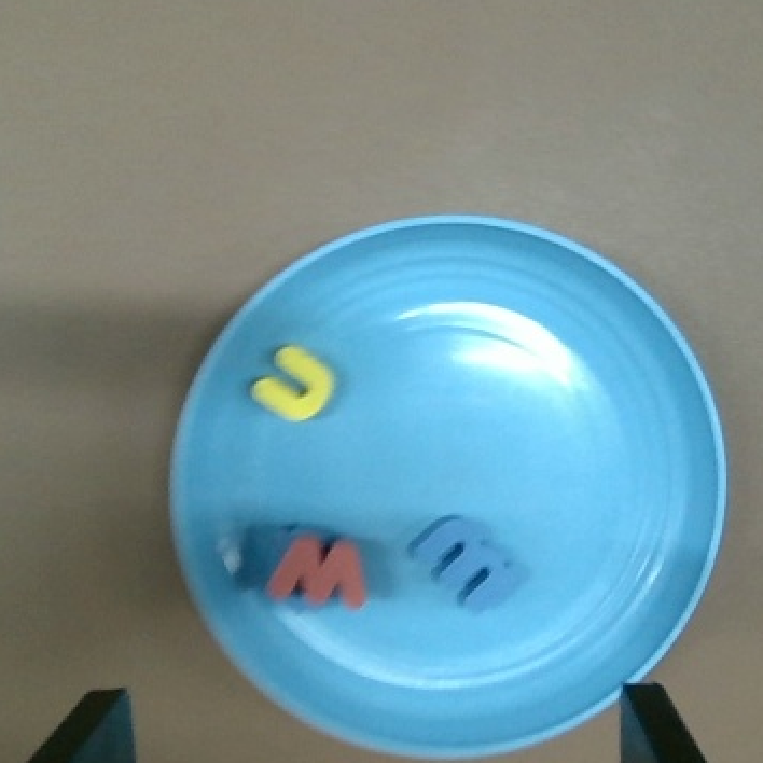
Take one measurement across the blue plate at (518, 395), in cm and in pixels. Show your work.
True span ≈ 19.4 cm
Opposite edges: (253, 680), (642, 291)
Span in the image = √((642 - 253)² + (680 - 291)²) = 550 px
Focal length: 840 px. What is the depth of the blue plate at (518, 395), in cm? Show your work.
Depth = focal length · true span / span in the image = 840 · 19.4 / 550 = 29.6 cm
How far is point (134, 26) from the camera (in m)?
0.291
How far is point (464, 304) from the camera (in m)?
0.303
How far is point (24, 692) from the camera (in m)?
0.319
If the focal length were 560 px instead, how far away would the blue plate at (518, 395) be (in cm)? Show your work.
Depth = focal length · true span / span in the image = 560 · 19.4 / 550 = 19.8 cm
